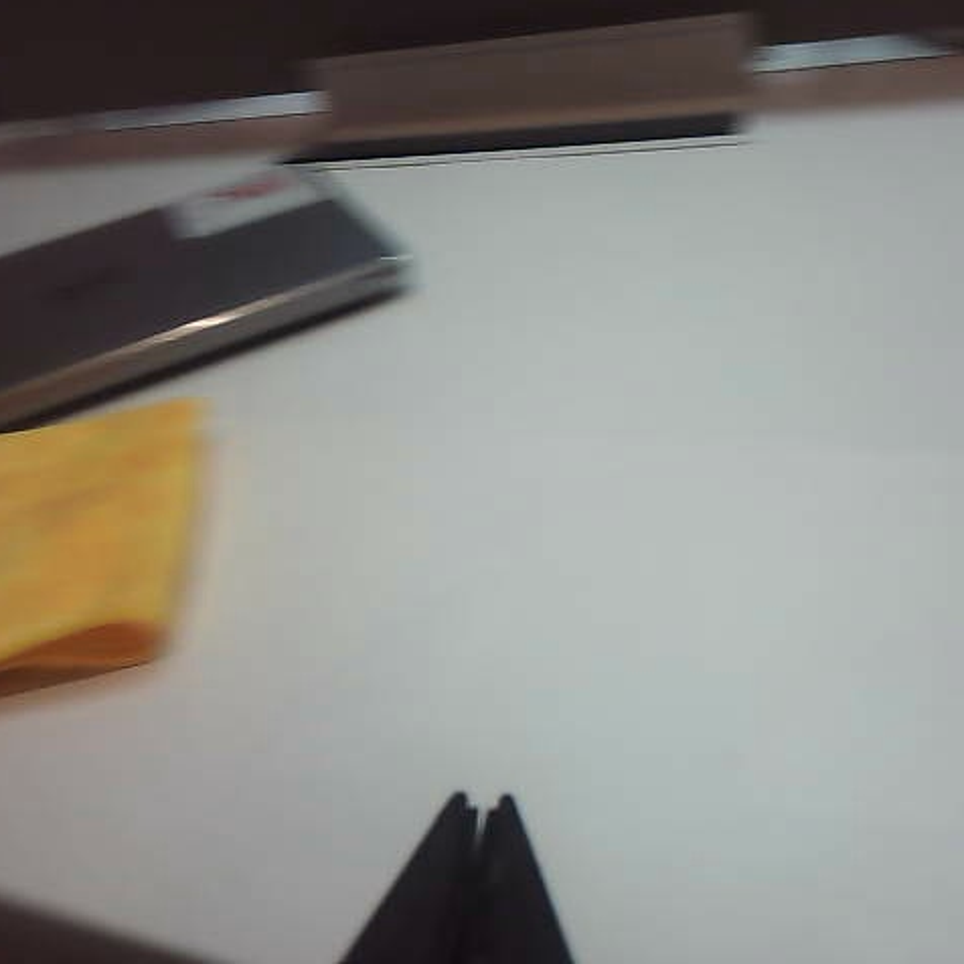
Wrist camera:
Checking alignment with the rag at [43, 551]: does the arm go left or right? Tell me briefly. -> Pretty sure it's left.
Along the gripper's forward direction, how far do the fingertips have left to the rag at [43, 551], in meters? Tell me briefly. -> Around 0.198 m to go.
